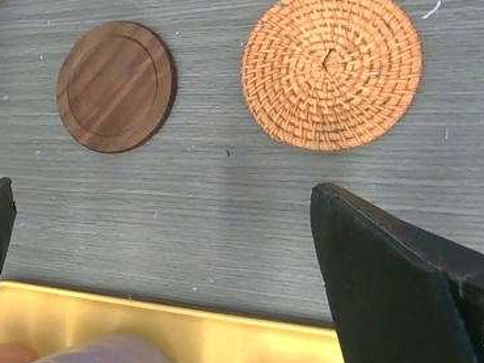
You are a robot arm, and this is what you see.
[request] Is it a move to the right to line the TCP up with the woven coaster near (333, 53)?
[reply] Yes
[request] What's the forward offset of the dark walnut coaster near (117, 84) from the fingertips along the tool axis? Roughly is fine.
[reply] About 16 centimetres.
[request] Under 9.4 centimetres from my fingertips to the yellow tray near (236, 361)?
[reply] No
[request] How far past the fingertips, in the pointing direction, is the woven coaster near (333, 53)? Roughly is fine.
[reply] Approx. 14 centimetres.
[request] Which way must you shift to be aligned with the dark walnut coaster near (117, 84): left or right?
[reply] It's left for the dark walnut coaster near (117, 84).
